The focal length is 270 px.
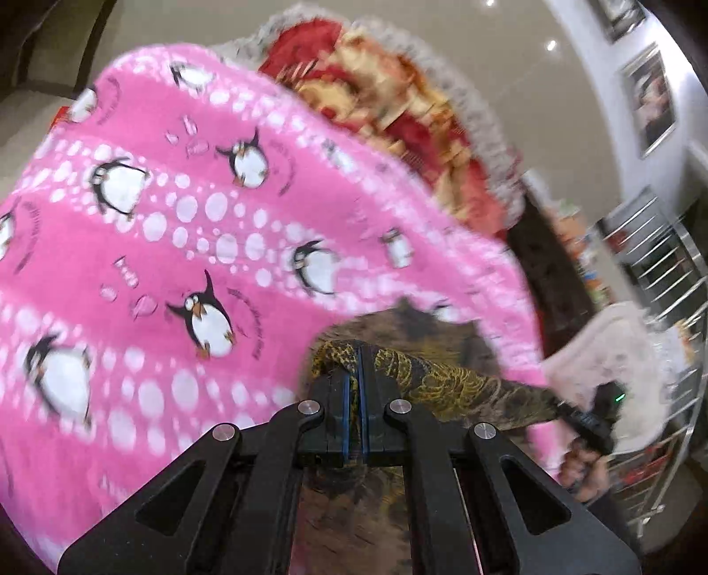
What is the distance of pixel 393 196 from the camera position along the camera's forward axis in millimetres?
348

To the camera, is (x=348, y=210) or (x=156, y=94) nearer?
(x=156, y=94)

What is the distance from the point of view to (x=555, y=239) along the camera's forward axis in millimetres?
1086

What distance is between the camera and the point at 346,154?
0.308 meters

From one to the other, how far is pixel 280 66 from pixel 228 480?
2.293 ft

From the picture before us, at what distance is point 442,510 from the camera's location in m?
0.041

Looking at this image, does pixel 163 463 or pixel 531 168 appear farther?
pixel 531 168

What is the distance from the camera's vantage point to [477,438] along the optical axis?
66 mm

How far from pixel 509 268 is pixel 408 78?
0.576m

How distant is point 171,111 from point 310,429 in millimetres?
255

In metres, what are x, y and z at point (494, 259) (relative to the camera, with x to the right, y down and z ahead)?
(0.364, -0.076, 0.623)

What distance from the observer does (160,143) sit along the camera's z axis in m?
0.158

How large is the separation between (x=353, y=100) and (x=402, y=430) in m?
0.558

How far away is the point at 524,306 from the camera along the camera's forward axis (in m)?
0.619

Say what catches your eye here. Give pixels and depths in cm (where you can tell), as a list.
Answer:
- metal railing (664, 266)
- pink penguin blanket (177, 248): 16.7 cm
- glossy beige floor (531, 89): 82.4 cm
- grey fringe (469, 90): 73.3 cm

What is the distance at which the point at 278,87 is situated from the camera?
1.015ft

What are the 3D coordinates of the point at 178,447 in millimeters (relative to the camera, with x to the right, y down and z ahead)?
(-104, 96, 120)

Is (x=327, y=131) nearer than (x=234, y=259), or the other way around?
(x=234, y=259)
